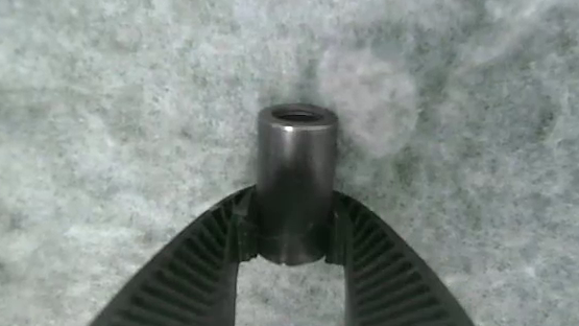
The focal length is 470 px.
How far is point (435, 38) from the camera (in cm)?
12.5
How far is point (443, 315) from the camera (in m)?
0.086
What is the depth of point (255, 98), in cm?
12.6
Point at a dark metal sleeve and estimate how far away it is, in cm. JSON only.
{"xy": [296, 133], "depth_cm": 10.7}
